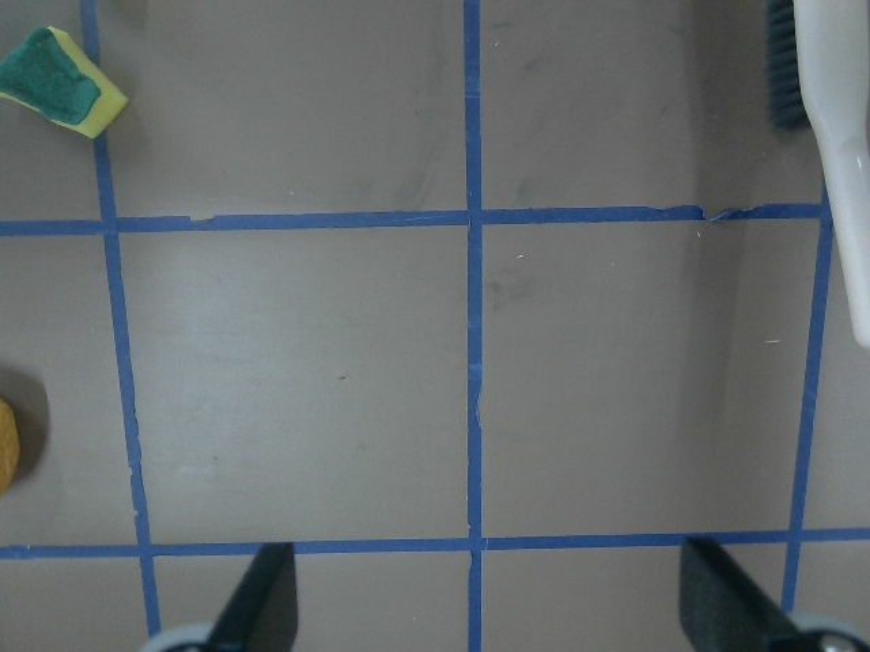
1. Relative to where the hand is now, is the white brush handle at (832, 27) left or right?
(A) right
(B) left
(A) right
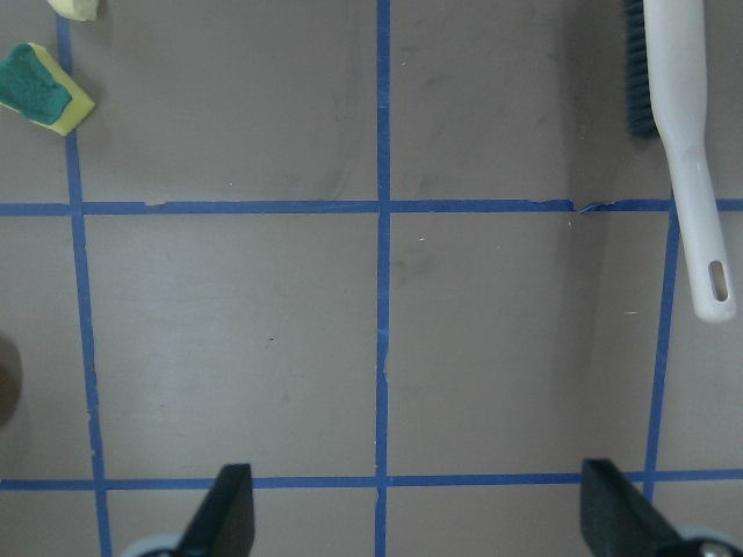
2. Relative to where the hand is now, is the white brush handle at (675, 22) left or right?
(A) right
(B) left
(A) right
